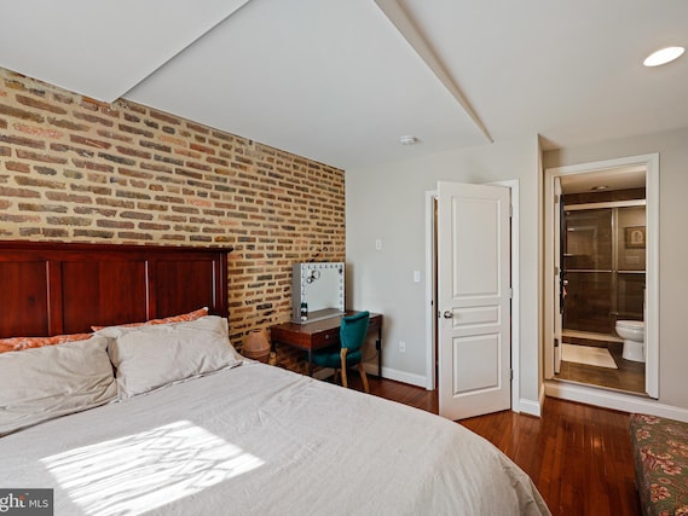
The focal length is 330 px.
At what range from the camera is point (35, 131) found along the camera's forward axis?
193cm

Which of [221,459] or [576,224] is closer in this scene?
[221,459]

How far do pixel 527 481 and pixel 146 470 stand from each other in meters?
1.41

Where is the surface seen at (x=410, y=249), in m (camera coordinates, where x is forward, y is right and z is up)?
(3.62, 0.73, 0.09)

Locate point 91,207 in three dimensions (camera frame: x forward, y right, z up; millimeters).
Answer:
(2129, -1560, 315)

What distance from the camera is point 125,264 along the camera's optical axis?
2.16 meters

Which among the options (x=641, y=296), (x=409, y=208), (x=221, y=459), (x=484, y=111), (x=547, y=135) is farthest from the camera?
(x=641, y=296)

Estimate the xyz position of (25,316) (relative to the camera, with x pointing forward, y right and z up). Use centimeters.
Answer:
(181, -166, -30)

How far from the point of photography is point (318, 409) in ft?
5.09

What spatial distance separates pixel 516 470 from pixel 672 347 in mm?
2479

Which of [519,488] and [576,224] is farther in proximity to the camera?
[576,224]

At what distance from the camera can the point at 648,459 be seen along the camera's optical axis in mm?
1631

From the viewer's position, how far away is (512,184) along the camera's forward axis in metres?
2.97

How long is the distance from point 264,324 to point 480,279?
2.03 metres

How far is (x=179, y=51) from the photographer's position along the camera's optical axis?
5.49 ft

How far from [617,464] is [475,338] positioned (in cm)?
121

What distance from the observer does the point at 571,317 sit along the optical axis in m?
5.59

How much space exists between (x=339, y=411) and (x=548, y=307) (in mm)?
2686

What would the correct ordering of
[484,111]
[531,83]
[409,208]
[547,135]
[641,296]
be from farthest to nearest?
[641,296] > [409,208] > [547,135] > [484,111] > [531,83]

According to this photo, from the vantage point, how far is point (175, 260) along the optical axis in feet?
7.90

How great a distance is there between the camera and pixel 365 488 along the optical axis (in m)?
1.03

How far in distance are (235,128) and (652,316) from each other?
3868 millimetres
